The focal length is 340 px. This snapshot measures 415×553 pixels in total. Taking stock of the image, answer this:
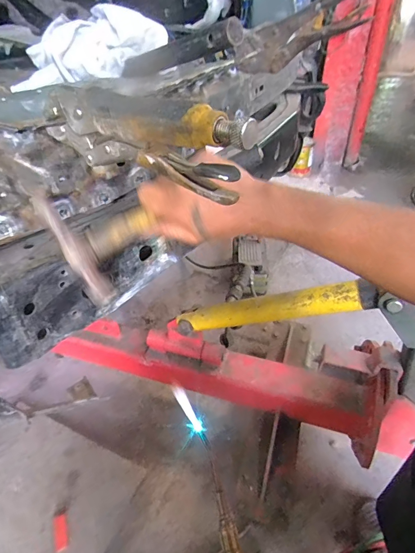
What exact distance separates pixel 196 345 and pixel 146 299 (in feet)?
1.650

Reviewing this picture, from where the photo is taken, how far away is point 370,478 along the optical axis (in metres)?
0.837

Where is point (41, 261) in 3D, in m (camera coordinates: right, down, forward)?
(-0.178, -0.016, 0.366)

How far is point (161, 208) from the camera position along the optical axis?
34.5 cm

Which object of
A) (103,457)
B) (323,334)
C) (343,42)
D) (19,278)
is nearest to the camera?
(19,278)

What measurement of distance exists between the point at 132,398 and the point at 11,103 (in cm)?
84.4

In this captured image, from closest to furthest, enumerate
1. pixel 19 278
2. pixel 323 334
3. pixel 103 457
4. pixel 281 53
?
pixel 19 278 → pixel 281 53 → pixel 103 457 → pixel 323 334

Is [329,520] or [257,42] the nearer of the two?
[257,42]

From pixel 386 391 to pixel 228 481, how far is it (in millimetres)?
396

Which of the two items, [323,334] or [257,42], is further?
[323,334]

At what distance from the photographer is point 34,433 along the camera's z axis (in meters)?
0.878

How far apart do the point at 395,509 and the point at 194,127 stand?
0.583 m

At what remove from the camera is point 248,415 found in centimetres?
86.3

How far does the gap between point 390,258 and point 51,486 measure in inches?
34.62

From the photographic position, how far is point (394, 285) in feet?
1.016

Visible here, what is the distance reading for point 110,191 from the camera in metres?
0.403

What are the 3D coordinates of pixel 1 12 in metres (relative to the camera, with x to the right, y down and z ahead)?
(-0.735, -0.941, 1.214)

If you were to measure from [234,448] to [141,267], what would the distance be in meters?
0.575

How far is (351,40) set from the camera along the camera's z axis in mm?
1774

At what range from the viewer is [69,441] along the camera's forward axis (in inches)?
34.12

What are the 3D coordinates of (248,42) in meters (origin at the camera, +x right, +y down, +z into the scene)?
(0.065, -0.367, 0.536)

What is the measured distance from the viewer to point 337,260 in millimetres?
326
